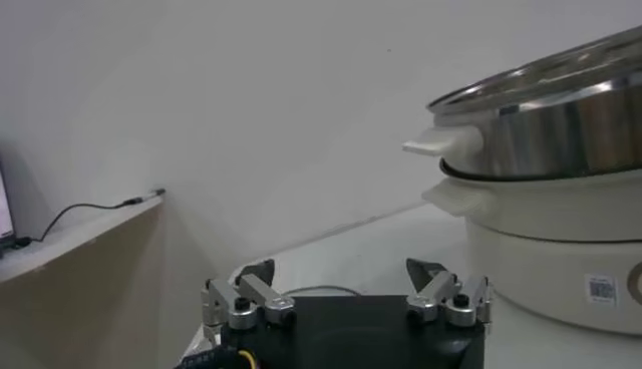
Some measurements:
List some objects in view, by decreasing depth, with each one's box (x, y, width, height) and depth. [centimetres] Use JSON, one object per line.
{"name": "laptop", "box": [0, 167, 16, 91], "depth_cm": 68.8}
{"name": "black cable", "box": [14, 189, 152, 60], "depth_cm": 63.7}
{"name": "white electric steamer pot", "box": [404, 27, 238, 307], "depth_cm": 24.6}

